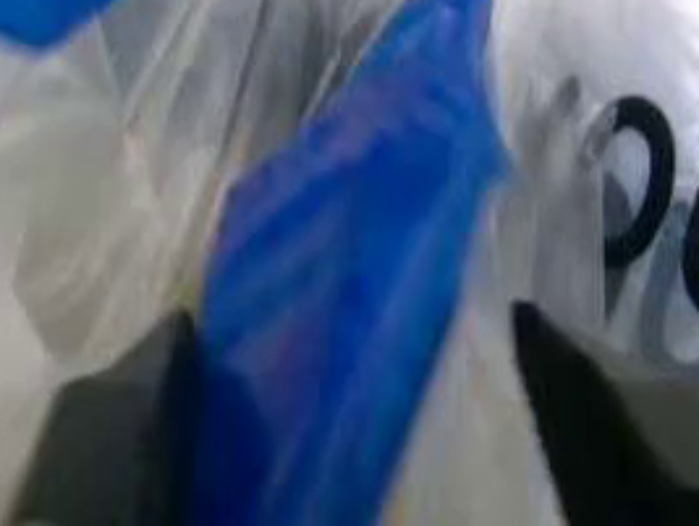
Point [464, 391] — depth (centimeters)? roughly 23.2 cm
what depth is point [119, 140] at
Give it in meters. roughly 0.255 m
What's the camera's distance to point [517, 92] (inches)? roughly 9.1 in
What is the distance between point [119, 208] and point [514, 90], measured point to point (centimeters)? roughly 11.9 cm
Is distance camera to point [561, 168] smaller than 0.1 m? no
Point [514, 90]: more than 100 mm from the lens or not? yes
